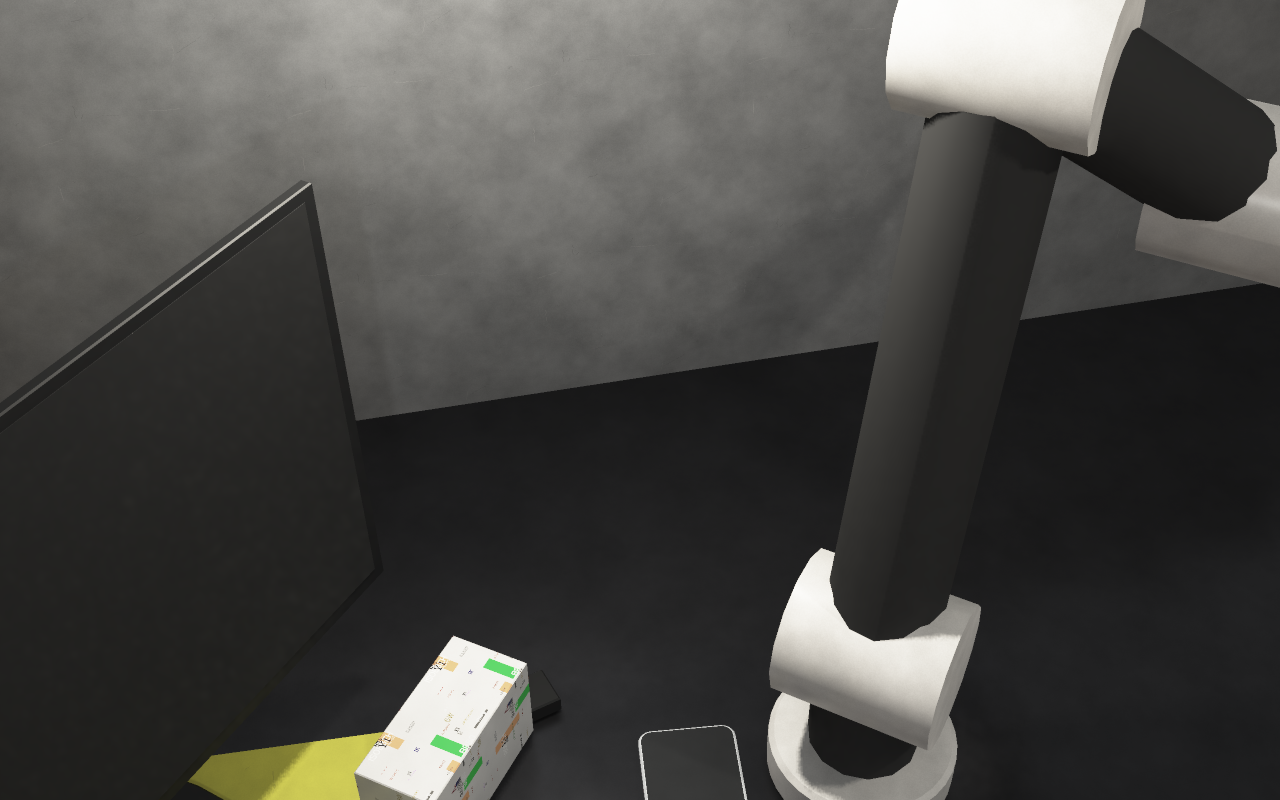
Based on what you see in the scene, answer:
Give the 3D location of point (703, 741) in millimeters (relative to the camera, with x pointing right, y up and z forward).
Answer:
(48, -256, 1092)

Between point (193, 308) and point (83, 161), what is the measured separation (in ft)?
1.393

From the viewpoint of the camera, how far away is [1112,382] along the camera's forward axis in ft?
4.633

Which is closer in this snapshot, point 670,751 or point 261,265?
point 261,265

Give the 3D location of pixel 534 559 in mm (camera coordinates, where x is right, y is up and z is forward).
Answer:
(-90, -136, 1245)

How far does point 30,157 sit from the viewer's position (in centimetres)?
113.9

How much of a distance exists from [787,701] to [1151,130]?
1.634ft

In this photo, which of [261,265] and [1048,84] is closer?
[1048,84]

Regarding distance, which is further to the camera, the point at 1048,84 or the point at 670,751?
the point at 670,751

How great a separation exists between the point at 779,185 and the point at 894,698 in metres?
0.535

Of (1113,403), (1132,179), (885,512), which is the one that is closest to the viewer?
(1132,179)

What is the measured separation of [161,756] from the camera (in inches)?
35.67

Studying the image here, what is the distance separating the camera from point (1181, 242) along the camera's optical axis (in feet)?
2.877

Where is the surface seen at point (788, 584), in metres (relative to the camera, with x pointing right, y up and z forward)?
(0.124, -0.155, 1.220)

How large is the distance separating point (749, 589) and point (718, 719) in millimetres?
135

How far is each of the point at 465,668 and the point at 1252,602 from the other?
648mm

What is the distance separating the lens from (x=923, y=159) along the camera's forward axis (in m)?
0.833

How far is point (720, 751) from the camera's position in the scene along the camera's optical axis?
108.5 centimetres

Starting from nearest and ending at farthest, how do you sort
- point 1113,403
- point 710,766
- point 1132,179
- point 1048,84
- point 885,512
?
point 1048,84, point 1132,179, point 885,512, point 710,766, point 1113,403

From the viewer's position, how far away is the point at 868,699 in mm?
957

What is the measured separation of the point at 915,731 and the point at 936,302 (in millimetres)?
293

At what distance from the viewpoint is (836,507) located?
1.288 meters

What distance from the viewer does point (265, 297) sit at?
2.794 ft
